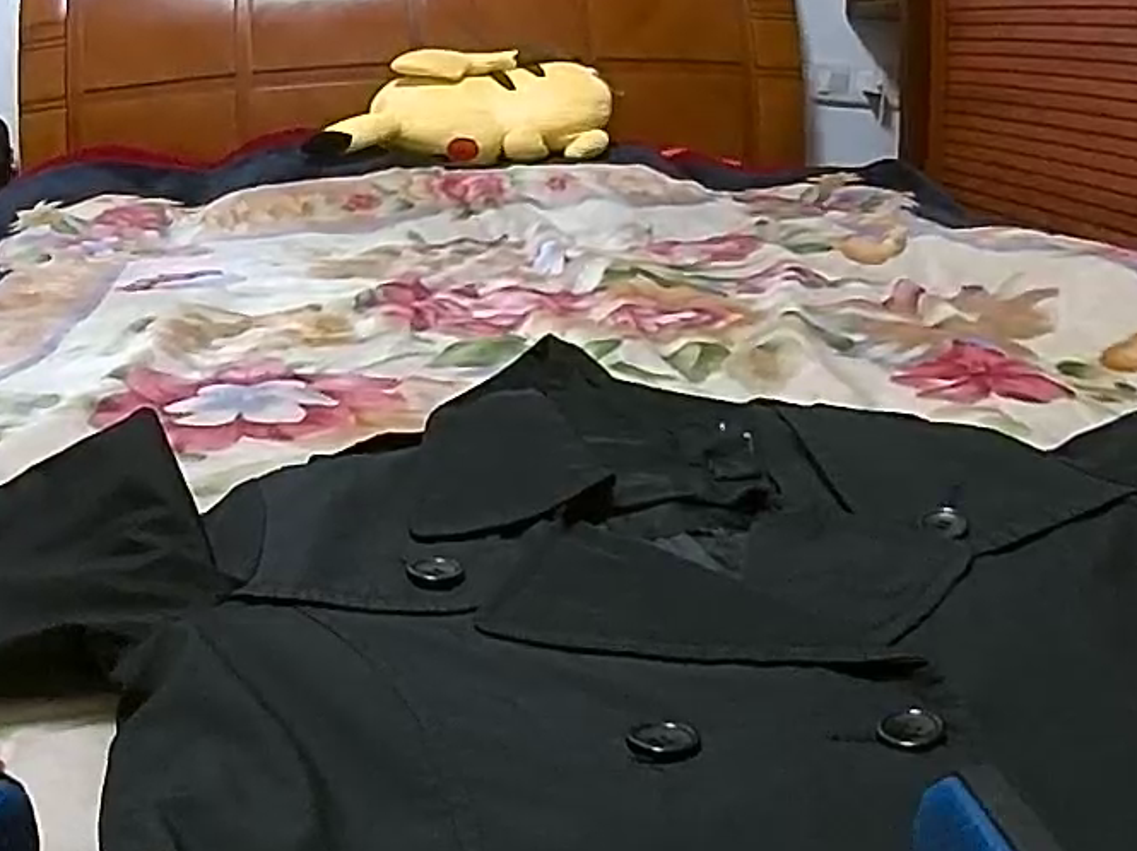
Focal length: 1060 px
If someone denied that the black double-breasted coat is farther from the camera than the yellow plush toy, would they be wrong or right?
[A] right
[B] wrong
[A]
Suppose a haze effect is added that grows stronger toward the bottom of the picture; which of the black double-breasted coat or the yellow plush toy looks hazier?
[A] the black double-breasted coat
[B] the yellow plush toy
[A]
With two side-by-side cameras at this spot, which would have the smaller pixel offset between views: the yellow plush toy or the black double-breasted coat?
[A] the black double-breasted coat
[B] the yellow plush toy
[B]
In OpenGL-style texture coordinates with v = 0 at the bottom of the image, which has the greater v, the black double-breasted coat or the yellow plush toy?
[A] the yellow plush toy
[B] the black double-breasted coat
[A]
